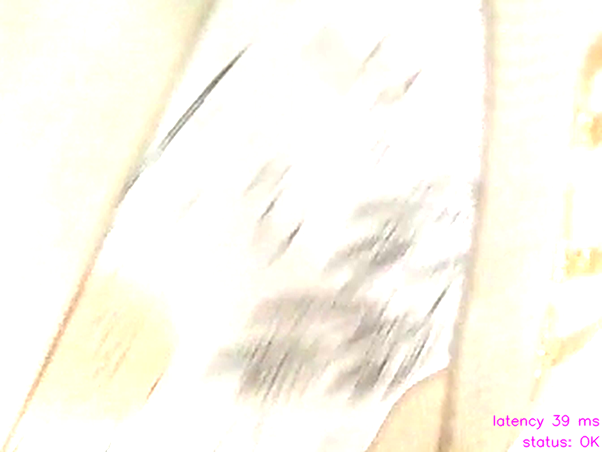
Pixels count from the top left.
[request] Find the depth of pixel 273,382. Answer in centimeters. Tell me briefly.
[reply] I'd estimate 9.9 centimeters.
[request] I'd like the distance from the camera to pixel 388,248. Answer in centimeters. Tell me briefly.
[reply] Its depth is about 9.1 centimeters.
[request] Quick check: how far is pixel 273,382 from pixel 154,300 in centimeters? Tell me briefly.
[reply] Around 2.0 centimeters, point to point.
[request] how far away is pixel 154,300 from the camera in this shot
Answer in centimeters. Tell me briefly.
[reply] Around 9.5 centimeters.
